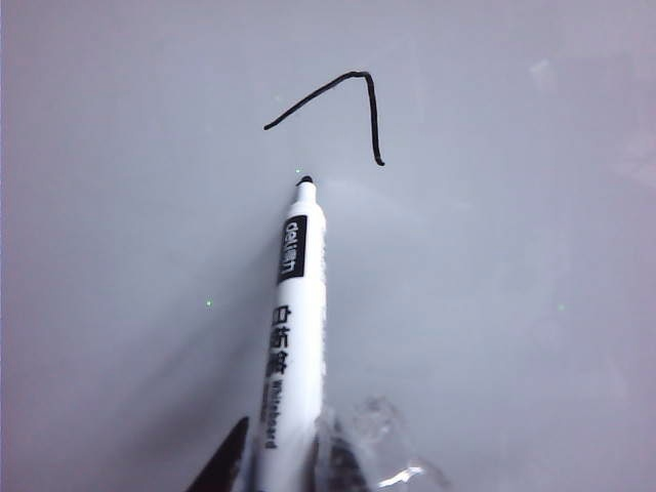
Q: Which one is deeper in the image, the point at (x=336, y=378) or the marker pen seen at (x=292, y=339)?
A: The point at (x=336, y=378)
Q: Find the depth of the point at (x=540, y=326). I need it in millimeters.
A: ~172 mm
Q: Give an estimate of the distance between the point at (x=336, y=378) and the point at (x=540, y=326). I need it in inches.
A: ~3.3 in
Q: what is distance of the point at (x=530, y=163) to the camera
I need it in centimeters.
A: ~15.8 cm
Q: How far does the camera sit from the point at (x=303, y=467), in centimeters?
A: ~9.5 cm
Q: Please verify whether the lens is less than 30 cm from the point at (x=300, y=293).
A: Yep
